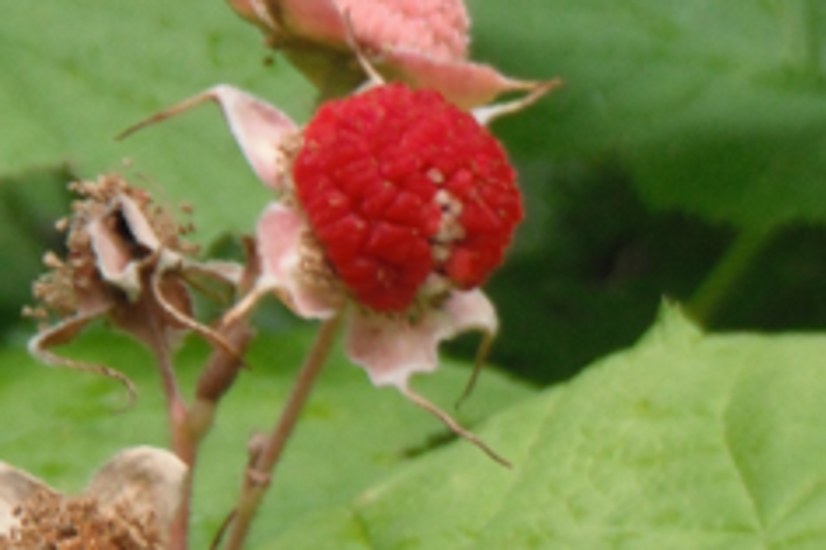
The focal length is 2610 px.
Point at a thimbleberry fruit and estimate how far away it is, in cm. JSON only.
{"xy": [404, 194], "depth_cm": 17.3}
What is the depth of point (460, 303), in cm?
18.1
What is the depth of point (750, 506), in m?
0.20
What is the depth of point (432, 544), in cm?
21.7
